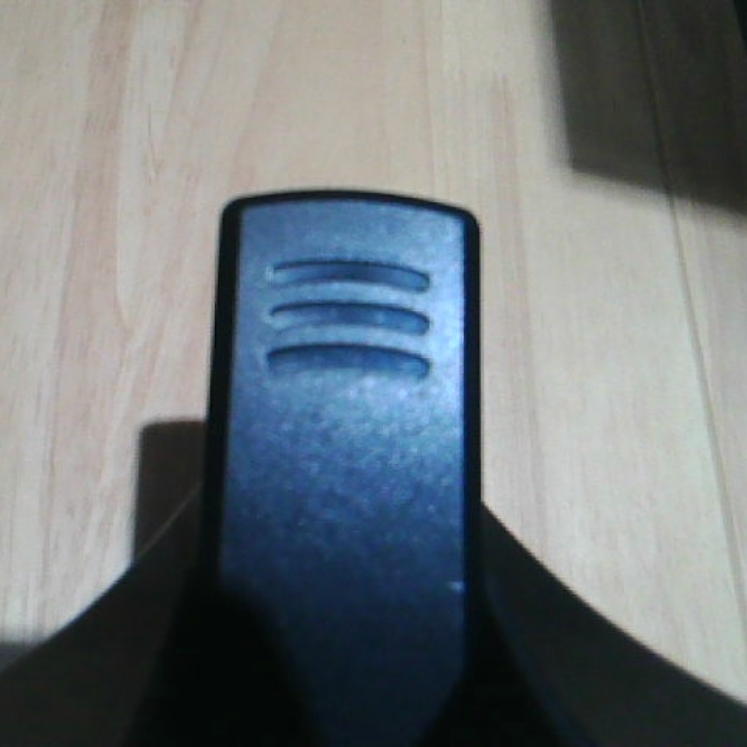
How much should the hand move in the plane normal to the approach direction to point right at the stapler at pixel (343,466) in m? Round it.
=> 0.00m right and 0.03m up, roughly.
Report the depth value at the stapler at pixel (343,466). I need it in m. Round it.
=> The camera is 0.08m from the stapler at pixel (343,466).
